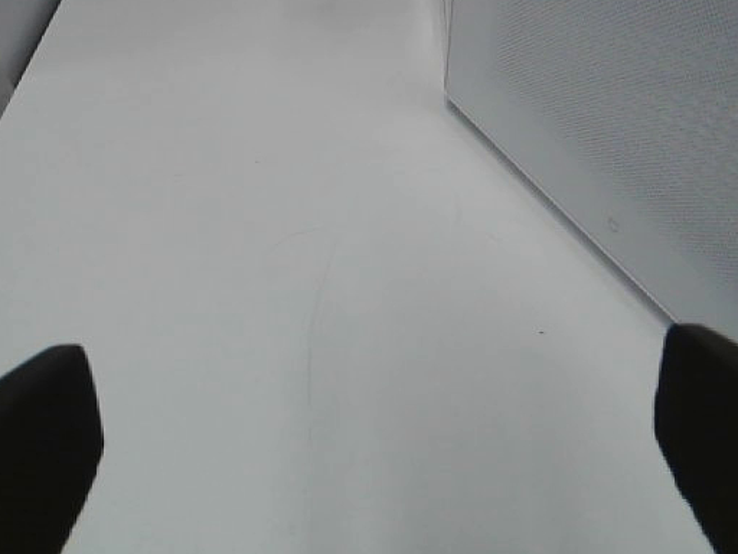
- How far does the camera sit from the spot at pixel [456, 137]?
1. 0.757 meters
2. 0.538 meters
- 2.
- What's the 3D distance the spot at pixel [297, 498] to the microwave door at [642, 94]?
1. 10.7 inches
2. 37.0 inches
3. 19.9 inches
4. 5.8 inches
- 1.
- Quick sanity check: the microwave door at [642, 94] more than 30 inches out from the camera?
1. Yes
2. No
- 2.
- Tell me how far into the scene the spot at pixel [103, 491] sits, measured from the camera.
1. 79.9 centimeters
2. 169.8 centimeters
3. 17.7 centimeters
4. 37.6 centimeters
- 4.
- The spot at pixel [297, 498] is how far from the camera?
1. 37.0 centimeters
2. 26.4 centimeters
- 1.
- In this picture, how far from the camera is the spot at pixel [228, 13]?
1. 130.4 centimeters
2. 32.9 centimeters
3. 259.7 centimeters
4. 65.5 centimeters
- 4.
